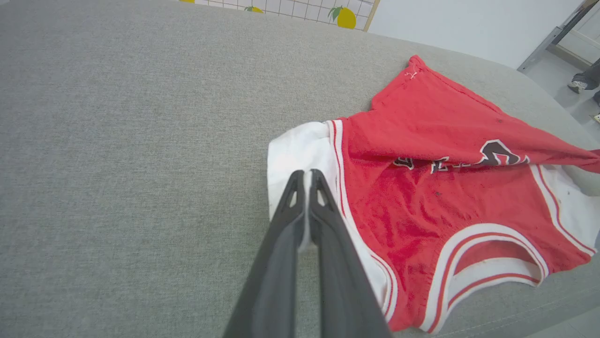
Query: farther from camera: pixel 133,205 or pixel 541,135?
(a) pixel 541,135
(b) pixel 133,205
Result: (a)
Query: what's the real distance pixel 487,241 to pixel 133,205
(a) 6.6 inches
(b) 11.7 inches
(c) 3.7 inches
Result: (b)
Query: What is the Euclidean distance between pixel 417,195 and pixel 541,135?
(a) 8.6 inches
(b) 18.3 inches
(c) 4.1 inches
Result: (a)
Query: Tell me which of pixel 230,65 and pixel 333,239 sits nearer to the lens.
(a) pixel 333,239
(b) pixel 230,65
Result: (a)
